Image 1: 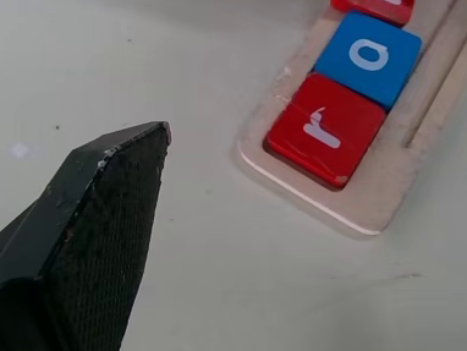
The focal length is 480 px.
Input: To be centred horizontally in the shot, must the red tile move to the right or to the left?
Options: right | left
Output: left
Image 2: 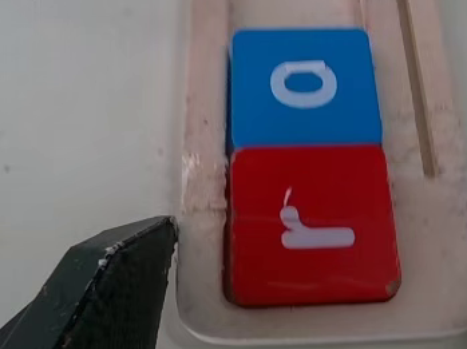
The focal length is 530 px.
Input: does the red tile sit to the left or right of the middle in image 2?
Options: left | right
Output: right
